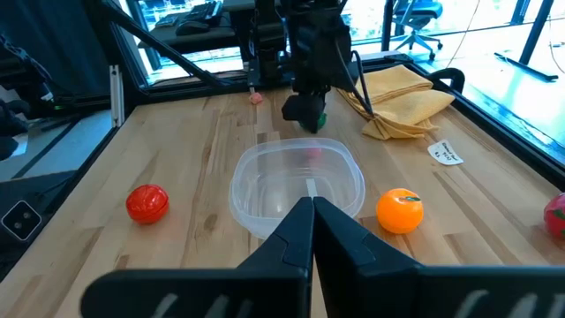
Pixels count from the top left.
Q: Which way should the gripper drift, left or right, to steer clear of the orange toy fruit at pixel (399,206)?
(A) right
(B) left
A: B
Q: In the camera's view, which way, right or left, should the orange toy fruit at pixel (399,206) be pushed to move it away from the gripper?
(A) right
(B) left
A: A
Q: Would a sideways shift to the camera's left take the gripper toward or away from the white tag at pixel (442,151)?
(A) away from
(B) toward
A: A
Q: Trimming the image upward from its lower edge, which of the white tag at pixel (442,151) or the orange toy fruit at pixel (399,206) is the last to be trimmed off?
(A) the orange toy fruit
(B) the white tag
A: B
